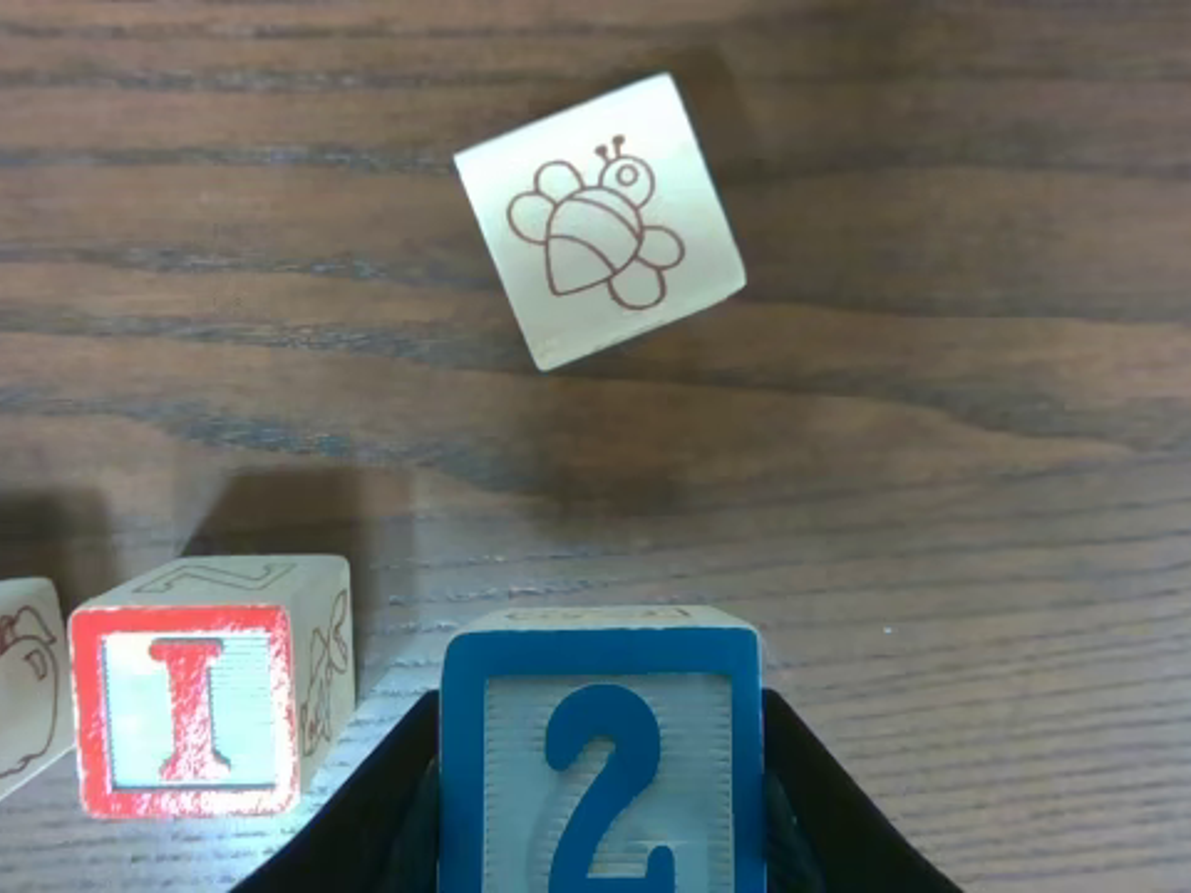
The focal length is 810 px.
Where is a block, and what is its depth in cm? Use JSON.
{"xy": [601, 698], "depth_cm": 7.4}
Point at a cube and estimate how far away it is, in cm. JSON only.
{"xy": [209, 648], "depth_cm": 10.7}
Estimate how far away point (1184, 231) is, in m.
0.137
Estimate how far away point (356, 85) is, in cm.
13.1
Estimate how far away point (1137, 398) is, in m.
0.140
